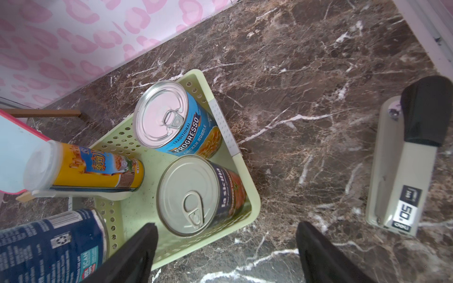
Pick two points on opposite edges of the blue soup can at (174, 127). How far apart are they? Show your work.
Real span ~ 7.6 cm
Opposite edges: (154, 148), (198, 103)
Span in the image = sqrt((198 - 154)**2 + (148 - 103)**2) = 63 px
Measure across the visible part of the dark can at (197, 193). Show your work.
Real span ~ 7.4 cm
Opposite edges: (180, 157), (213, 226)
Span in the image = sqrt((213 - 180)**2 + (226 - 157)**2) = 76 px
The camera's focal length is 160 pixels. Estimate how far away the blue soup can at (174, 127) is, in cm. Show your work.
Depth = focal length * real span / span in the image = 160 * 7.6 / 63 = 19.3 cm
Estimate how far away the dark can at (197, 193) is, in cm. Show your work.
Depth = focal length * real span / span in the image = 160 * 7.4 / 76 = 15.6 cm
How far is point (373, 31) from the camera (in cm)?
23.8
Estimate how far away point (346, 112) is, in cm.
22.4
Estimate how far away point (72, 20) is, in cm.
39.1
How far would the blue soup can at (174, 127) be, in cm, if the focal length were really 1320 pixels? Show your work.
Depth = focal length * real span / span in the image = 1320 * 7.6 / 63 = 159.2 cm
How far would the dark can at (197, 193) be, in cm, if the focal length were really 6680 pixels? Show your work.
Depth = focal length * real span / span in the image = 6680 * 7.4 / 76 = 650.4 cm
